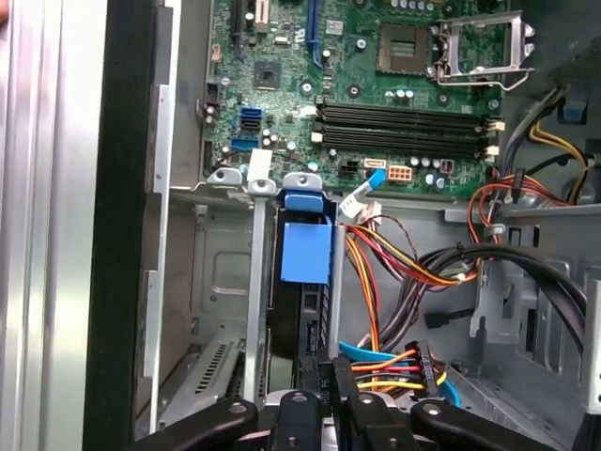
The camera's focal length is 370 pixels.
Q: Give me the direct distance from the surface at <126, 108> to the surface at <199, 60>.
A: From the surface at <126, 108> to the surface at <199, 60> it is 0.154 m.
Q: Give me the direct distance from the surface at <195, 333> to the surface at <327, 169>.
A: From the surface at <195, 333> to the surface at <327, 169> it is 0.177 m.
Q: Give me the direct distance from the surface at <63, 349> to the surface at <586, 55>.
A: From the surface at <63, 349> to the surface at <586, 55> it is 0.460 m.
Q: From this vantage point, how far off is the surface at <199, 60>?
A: From where the picture was taken, the surface at <199, 60> is about 0.278 m away.
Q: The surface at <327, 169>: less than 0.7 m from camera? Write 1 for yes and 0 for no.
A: 1
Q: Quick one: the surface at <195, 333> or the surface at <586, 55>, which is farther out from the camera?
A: Of the surface at <586, 55> and the surface at <195, 333>, the one with the larger depth is the surface at <195, 333>.
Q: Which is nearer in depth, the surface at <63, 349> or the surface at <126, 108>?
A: Looking at the surface at <63, 349> and the surface at <126, 108>, what sits nearer the lens is the surface at <126, 108>.
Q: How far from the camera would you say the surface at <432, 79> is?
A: The distance from the camera to the surface at <432, 79> is 0.306 m.
